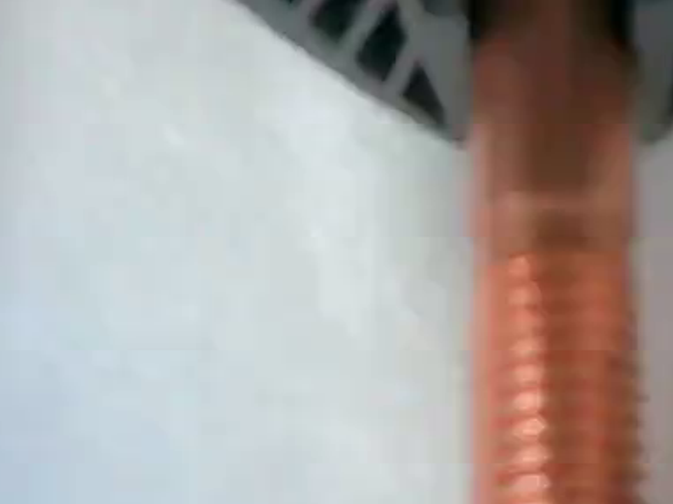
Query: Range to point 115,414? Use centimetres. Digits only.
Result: 13.4
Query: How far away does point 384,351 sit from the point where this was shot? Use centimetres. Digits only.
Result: 12.9
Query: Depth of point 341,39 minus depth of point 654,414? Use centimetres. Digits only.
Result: -5.7
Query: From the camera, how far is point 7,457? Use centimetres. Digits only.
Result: 13.8
